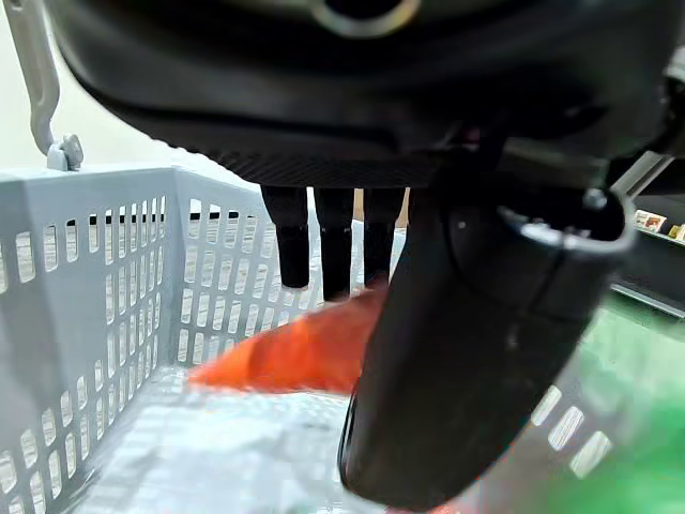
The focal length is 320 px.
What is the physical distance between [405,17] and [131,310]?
272mm

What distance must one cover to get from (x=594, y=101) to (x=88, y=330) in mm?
260

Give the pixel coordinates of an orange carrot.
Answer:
(290,354)

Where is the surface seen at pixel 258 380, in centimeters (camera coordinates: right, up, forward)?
(-4.5, -4.9, 14.1)

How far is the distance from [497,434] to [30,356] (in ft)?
0.689

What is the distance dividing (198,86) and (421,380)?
0.067 meters

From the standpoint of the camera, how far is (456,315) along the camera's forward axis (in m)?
0.060

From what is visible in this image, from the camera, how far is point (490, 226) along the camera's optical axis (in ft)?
0.176

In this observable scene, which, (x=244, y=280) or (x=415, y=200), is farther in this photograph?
(x=244, y=280)

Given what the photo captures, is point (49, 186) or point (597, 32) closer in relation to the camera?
point (597, 32)

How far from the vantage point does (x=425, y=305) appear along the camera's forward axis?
0.063m

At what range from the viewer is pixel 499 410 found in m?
0.069

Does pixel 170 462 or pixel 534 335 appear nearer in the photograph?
pixel 534 335

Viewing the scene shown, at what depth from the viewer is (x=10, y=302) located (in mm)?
141

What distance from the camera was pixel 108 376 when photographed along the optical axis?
22.6 centimetres

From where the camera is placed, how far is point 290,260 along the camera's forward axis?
16.4 centimetres

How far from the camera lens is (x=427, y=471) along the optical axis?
0.273 ft

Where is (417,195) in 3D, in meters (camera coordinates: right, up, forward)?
(0.011, 0.014, 0.064)
